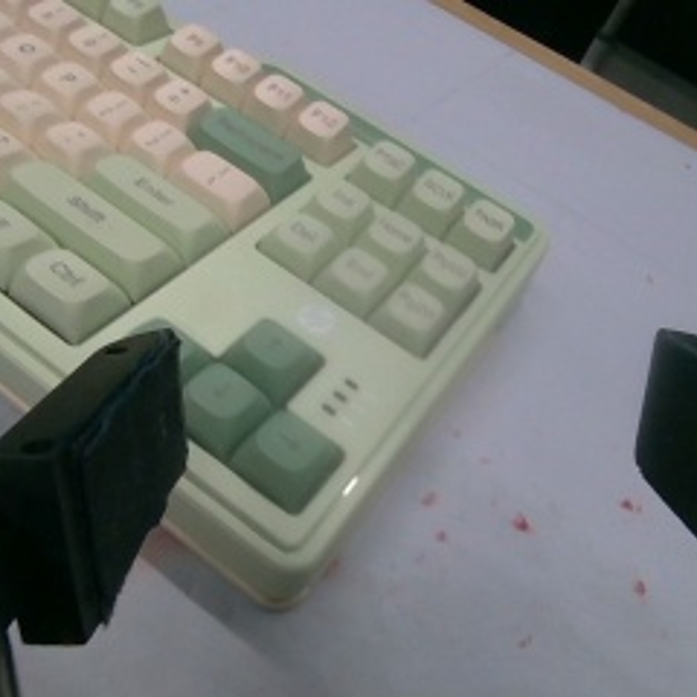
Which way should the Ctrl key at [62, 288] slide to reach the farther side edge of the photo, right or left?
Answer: right
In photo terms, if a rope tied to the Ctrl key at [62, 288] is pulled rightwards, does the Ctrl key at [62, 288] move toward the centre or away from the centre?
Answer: toward the centre
